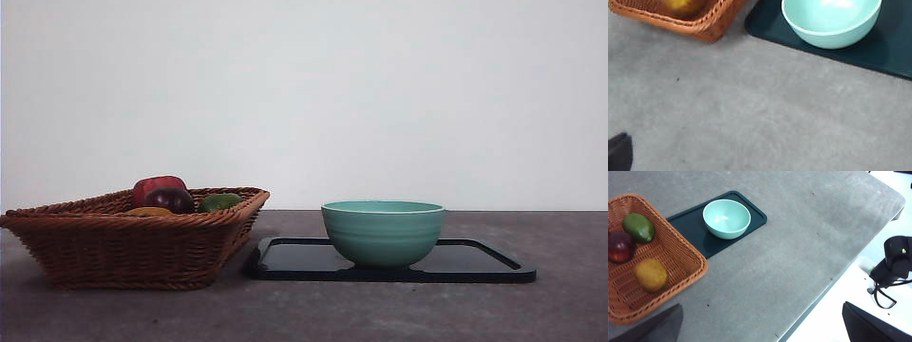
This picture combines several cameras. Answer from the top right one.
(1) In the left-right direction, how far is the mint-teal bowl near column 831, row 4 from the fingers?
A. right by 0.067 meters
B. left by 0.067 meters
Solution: A. right by 0.067 meters
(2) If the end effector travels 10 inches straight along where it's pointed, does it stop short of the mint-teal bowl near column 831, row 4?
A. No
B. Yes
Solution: B. Yes
